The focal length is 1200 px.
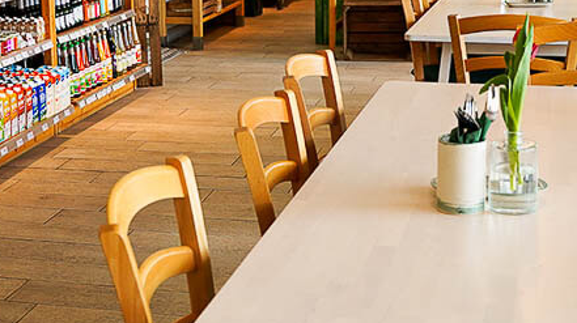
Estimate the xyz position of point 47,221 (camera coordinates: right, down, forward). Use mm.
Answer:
(-1037, 261, 5111)

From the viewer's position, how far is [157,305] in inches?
162

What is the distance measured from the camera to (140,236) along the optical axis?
4.89 metres

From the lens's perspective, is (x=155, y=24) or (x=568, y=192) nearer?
(x=568, y=192)

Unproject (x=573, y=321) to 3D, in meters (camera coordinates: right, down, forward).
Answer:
(0.44, 0.25, 1.92)

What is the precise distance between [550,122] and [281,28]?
794cm

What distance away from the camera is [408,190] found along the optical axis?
2.64 m

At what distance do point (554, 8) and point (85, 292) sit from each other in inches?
111

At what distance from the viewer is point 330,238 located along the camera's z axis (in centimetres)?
231

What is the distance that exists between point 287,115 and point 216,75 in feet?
18.3

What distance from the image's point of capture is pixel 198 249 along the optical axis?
2.38 m

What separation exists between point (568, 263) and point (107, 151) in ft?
14.5

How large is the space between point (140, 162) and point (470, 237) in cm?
391

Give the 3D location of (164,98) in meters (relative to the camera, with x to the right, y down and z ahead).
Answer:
(-0.81, -0.41, 7.75)

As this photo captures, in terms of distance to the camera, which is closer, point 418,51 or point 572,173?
point 572,173

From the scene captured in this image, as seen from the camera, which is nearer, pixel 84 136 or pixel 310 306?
pixel 310 306

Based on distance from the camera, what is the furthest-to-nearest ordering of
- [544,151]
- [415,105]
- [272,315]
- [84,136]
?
[84,136]
[415,105]
[544,151]
[272,315]

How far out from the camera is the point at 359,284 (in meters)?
2.07

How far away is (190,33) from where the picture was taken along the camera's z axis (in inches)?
423

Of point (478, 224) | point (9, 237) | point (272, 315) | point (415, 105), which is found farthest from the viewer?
point (9, 237)

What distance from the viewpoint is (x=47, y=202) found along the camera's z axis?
5.41 metres

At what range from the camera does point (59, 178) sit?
5814 mm

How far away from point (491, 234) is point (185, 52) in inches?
296
